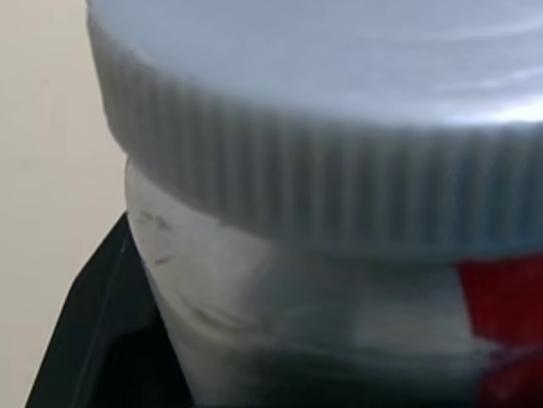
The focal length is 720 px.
> i need the depth for the grey-white bottle at (399, 295)
In mm, please. Answer in JSON.
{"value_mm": 61}
> The spot at (498, 398) and the spot at (91, 287): how much farther off is the second one in mm? Answer in JSON.
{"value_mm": 28}
> what is distance of the spot at (367, 22) to the camera
In mm, please. Answer in JSON.
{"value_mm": 59}
> what depth is the spot at (174, 26) at
In mm, please. Answer in JSON.
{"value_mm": 62}
> Tell me the distance from the viewpoint to the spot at (507, 322). In mm, please. Answer in JSON.
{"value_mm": 60}
> Need depth of the spot at (101, 365) from the camera. In mm, please. Answer in JSON.
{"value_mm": 80}
> At what distance from the camera does the spot at (428, 383) appear in mm? Answer in JSON.
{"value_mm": 62}
